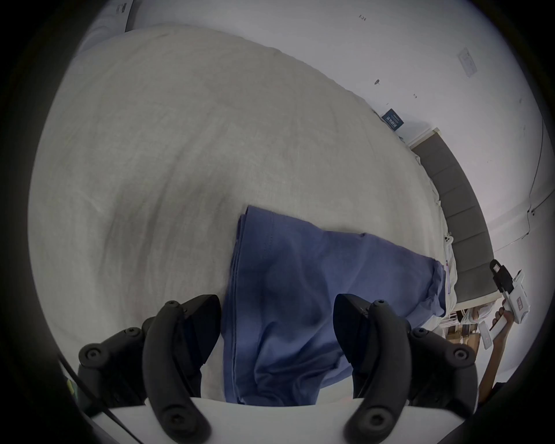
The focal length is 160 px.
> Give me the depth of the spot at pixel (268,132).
around 198 mm
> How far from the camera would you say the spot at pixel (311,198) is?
around 191 mm
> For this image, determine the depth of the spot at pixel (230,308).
around 108 mm
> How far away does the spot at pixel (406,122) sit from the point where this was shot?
around 813 mm
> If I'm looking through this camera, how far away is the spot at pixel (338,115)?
around 348 mm
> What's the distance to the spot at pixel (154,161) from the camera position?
around 119 mm
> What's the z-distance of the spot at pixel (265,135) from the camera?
around 193 mm
